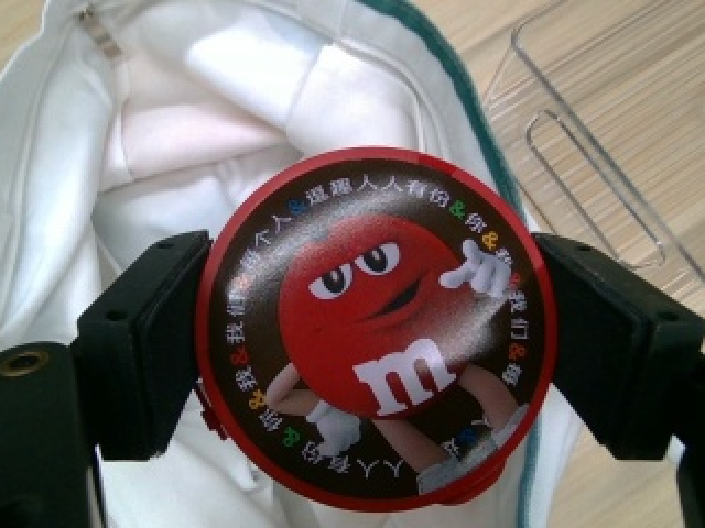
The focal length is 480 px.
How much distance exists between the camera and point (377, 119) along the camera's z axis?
0.786 feet

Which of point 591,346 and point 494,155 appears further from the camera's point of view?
point 494,155

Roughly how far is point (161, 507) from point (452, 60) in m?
0.219

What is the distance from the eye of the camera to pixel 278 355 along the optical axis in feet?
0.265

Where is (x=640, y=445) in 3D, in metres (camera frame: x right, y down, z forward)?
(0.045, 0.029, 0.076)

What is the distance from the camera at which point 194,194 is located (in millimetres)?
266

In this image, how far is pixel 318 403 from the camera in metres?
0.080

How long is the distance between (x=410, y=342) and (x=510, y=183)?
0.393ft

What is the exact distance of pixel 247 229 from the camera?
0.275 ft

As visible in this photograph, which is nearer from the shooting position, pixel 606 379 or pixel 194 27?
pixel 606 379

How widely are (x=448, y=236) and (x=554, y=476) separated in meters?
0.157

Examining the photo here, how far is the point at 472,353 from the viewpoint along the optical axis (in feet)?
0.270

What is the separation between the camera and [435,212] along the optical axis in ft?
0.277

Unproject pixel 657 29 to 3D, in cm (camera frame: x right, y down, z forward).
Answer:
(18.8, -14.5, 29.9)

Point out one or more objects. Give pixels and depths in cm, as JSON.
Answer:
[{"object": "white tote bag", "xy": [201, 100], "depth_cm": 25.9}, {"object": "round red candy tin", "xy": [375, 326], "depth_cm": 8.1}]

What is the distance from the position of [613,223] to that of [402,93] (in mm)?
143

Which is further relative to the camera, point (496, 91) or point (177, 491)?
point (496, 91)

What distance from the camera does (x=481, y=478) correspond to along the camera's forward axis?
0.080 meters
